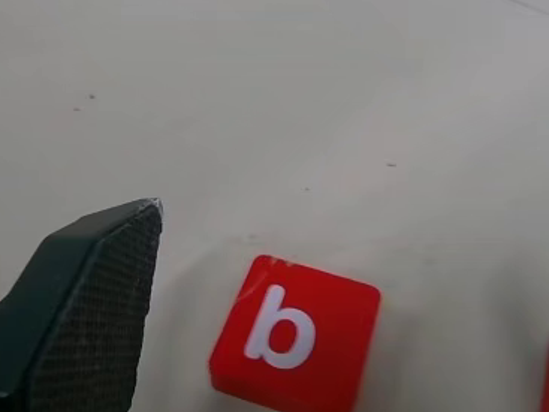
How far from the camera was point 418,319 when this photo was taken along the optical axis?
13.4 cm

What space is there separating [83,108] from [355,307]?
10.5 centimetres

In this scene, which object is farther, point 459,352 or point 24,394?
point 459,352

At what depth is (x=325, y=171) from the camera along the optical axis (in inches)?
6.54

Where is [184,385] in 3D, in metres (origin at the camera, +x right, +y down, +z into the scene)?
(-0.018, 0.037, 0.126)

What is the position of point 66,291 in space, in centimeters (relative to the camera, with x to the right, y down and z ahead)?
(-2.3, 0.9, 6.9)

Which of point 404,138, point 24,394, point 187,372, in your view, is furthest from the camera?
point 404,138

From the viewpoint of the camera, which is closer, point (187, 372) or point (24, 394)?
point (24, 394)

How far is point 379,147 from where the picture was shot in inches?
6.81

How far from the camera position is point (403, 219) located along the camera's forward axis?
154 mm

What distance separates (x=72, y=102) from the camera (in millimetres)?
183

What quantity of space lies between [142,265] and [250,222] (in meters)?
0.060

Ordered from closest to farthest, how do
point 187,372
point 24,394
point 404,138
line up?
point 24,394
point 187,372
point 404,138

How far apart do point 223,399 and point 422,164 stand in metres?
0.085

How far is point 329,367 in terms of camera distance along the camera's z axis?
121 mm

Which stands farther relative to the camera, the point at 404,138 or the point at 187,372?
the point at 404,138

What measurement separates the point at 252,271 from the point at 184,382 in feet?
0.088

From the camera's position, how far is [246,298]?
0.130 meters

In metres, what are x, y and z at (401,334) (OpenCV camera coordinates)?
(0.028, 0.028, 0.133)

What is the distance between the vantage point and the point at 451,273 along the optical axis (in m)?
0.142

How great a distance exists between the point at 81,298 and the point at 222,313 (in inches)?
2.66

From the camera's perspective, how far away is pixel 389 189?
0.530 ft

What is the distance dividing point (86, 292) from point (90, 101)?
0.125 metres
